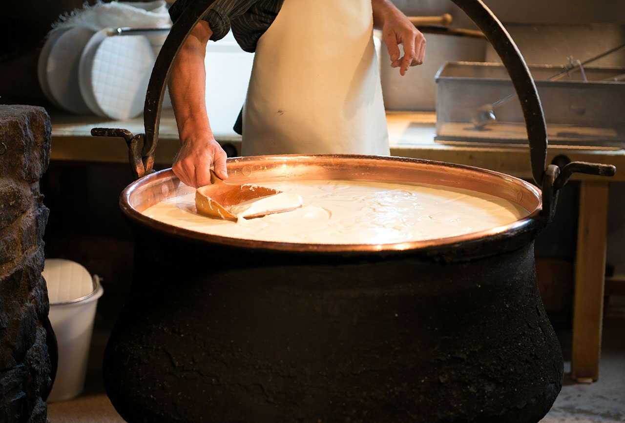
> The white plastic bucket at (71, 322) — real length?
0.41 m
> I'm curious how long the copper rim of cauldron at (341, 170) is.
0.89 m
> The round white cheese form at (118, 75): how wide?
0.30 m
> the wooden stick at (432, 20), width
0.03 m
